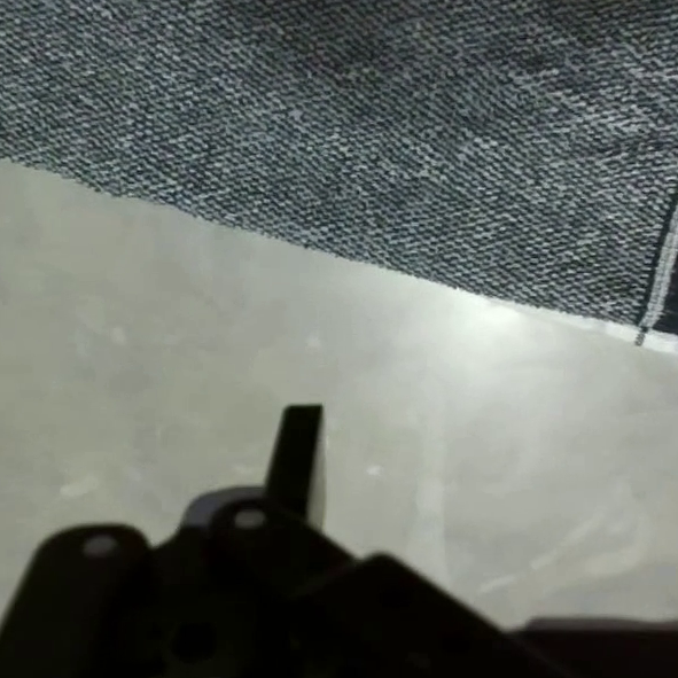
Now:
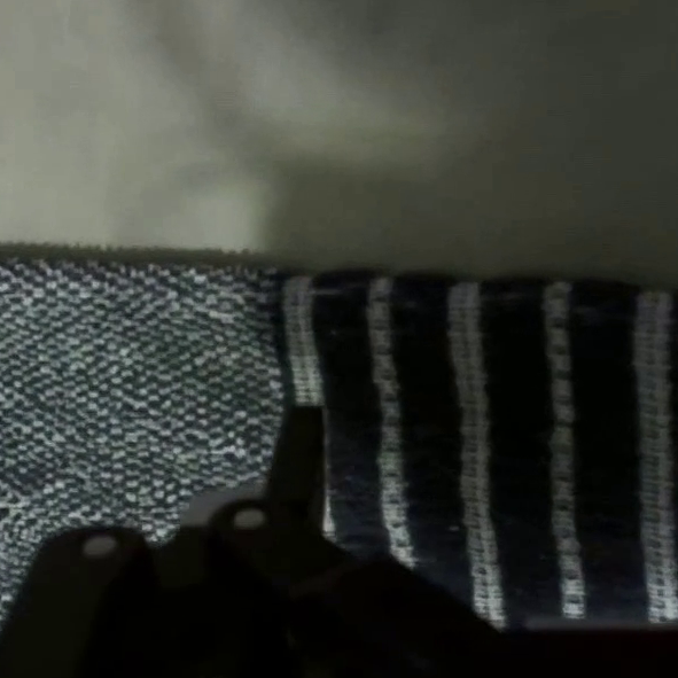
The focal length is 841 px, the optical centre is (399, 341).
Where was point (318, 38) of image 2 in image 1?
out of view
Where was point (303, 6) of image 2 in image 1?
out of view
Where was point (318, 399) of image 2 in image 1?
out of view
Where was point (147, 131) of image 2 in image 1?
out of view
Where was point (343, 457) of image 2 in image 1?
out of view
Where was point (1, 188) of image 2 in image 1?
out of view
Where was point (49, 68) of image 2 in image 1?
out of view
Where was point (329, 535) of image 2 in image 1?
out of view
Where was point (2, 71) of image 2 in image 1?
out of view
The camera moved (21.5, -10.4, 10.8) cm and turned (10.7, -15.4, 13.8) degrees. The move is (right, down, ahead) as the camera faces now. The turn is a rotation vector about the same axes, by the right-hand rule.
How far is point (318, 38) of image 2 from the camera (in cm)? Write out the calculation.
Match in image 1: out of view, so can't triangulate
Depth by eye ≈ 19.0 cm
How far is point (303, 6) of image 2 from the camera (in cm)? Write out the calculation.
Match in image 1: out of view, so can't triangulate
Depth by eye ≈ 19.0 cm
